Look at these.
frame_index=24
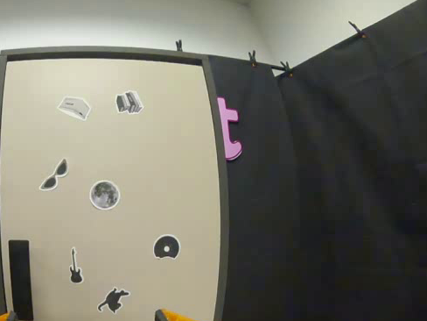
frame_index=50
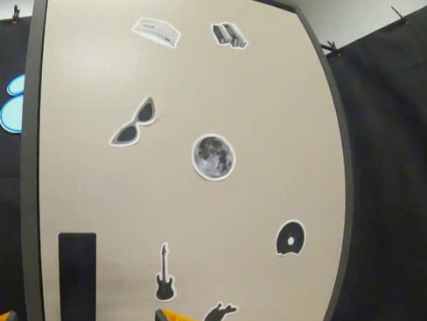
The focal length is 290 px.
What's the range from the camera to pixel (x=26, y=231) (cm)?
About 19.6 cm from the camera.
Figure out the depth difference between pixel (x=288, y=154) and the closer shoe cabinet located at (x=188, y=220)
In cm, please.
Around 5.7 cm, I think.
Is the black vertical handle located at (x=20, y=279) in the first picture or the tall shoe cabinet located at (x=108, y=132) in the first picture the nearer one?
The black vertical handle is nearer.
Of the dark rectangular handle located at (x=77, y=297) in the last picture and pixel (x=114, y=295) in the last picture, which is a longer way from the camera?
Pixel (x=114, y=295) in the last picture lies farther out.
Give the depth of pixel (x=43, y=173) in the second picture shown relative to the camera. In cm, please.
About 20.8 cm from the camera.
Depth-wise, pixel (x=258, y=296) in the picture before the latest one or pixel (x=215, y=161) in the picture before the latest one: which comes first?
Pixel (x=215, y=161) in the picture before the latest one sits closer.
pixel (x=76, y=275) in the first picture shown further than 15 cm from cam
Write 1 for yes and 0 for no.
1
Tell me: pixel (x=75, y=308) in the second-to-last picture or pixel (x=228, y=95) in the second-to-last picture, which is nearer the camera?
Pixel (x=75, y=308) in the second-to-last picture is closer to the camera.
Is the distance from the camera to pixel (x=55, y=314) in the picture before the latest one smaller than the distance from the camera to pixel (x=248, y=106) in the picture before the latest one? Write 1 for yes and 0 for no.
1
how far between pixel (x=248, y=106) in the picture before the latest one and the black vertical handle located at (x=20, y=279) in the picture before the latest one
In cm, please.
About 119.2 cm, straight-line.
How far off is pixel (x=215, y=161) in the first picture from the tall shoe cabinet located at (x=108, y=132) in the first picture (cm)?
Best guess: 18.1 cm.
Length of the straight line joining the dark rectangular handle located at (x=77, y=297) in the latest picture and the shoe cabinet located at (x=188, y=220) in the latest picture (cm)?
My estimate is 12.3 cm.
